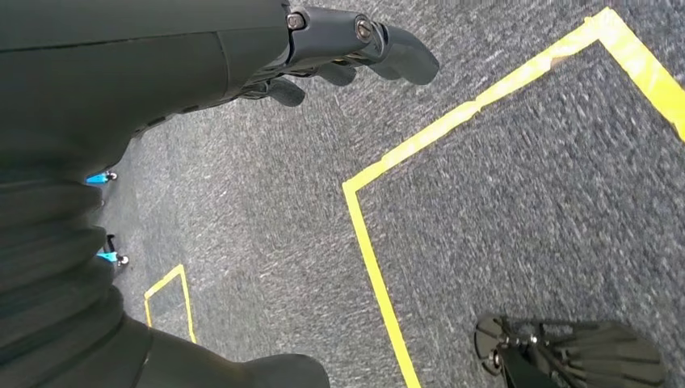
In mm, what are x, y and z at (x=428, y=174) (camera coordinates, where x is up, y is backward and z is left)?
(46, -710, -175)

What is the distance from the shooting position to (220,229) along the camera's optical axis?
1.313 meters

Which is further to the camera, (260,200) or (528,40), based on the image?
(260,200)

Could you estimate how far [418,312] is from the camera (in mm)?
710

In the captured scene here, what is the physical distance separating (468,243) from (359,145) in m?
0.345

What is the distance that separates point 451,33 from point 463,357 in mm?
619

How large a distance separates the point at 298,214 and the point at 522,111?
0.622 metres

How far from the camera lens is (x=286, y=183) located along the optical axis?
41.02 inches

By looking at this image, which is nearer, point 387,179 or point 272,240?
point 387,179

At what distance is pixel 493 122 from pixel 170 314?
4.889 ft

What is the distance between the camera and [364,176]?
0.825 meters

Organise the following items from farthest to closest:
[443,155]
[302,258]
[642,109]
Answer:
[302,258] > [443,155] > [642,109]

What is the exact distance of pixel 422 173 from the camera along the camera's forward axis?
0.718 meters

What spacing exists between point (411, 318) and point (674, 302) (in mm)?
412

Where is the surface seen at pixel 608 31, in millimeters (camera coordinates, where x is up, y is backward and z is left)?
(242, -507, -390)

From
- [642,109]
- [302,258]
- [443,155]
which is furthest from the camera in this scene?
[302,258]

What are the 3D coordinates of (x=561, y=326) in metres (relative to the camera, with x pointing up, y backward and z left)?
(-0.196, -0.527, -0.334)

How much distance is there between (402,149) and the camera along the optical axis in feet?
2.477

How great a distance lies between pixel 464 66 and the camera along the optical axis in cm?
66.4

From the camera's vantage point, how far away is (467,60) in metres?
0.661

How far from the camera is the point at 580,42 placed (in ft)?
1.743

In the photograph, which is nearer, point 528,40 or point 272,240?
point 528,40

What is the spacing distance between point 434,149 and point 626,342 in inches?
16.72
